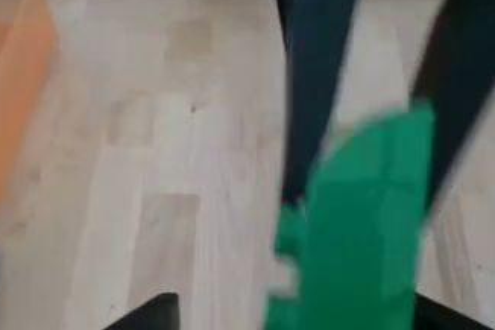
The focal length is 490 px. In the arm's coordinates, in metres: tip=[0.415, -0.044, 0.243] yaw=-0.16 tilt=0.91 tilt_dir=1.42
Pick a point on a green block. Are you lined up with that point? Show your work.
Green block: at (339, 329)
Going straight down, the gripper lands at: (281, 306)
Offset right in the image ≈ 0.007 m
Offset up in the image ≈ -0.014 m
Image right, in the arm's axes = (cos(yaw), sin(yaw)) = (cos(-0.16), sin(-0.16)) = (0.987, -0.159)
Image up, in the arm's axes = (-sin(yaw), cos(yaw)) = (0.159, 0.987)
Move = offset right × image right + offset up × image up = 0.007 × (0.987, -0.159) + (-0.014) × (0.159, 0.987) = (0.005, -0.015) m
Target = tip + move = (0.415, -0.044) + (0.005, -0.015) = (0.420, -0.059) m
Length of the move = √(0.005² + (-0.015)²) = 0.016 m
Lined up (within 0.02 m)? 0.016 < 0.02, so yes
